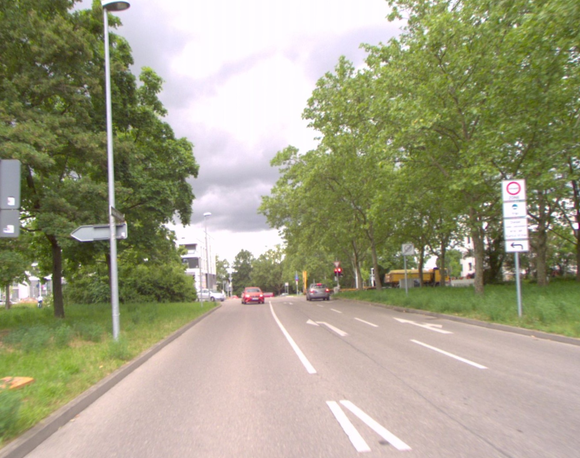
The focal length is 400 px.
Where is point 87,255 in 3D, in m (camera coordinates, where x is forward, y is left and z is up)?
(12.81, 6.87, -0.86)

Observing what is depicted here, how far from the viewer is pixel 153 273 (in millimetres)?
28873

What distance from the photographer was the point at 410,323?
1416cm

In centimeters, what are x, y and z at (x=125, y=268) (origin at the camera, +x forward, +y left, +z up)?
(3326, 1437, -341)

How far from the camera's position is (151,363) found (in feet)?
25.3

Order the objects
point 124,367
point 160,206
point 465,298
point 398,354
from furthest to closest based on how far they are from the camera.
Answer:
point 465,298 → point 160,206 → point 398,354 → point 124,367

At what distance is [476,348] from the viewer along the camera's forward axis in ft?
29.9

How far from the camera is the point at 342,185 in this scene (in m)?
25.6

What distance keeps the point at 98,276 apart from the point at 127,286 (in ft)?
8.69

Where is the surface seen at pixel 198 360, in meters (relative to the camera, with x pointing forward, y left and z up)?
(8.07, 1.96, -2.76)

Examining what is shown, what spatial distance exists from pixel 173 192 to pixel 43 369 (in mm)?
10195

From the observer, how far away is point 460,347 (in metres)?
9.24

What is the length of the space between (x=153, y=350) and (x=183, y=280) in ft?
86.4

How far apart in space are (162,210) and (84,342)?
21.6 feet

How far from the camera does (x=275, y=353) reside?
870 cm

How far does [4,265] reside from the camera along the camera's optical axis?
26.8 ft

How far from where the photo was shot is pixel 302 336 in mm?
11138

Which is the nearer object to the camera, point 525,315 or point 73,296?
point 525,315

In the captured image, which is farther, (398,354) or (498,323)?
(498,323)

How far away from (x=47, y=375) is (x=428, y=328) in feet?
35.5

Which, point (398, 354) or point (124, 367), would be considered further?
point (398, 354)

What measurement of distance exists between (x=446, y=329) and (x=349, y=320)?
3.81m

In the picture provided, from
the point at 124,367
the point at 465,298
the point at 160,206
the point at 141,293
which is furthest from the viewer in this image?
the point at 141,293
